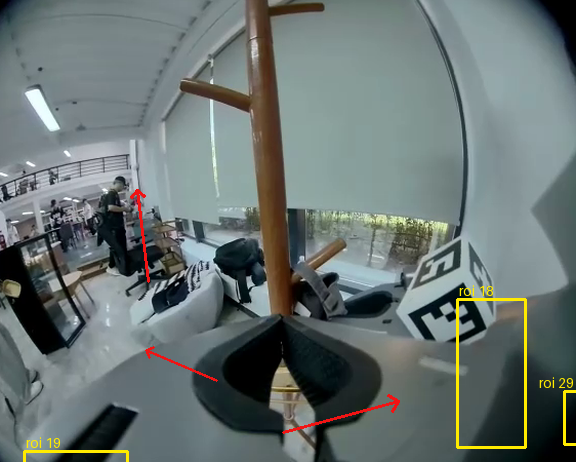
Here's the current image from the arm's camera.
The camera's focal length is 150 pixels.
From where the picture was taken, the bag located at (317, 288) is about 19.5 centimeters away.
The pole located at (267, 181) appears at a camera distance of 15.1 centimeters.
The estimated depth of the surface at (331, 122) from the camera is 70.0 centimeters.
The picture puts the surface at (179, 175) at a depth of 187.5 centimeters.
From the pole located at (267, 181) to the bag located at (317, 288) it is 14.6 centimeters.
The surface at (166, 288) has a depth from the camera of 80.3 centimeters.
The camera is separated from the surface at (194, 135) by 146.3 centimeters.
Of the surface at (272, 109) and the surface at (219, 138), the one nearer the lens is the surface at (272, 109).
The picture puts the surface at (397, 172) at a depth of 59.5 centimeters.
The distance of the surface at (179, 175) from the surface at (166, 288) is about 177.9 centimeters.
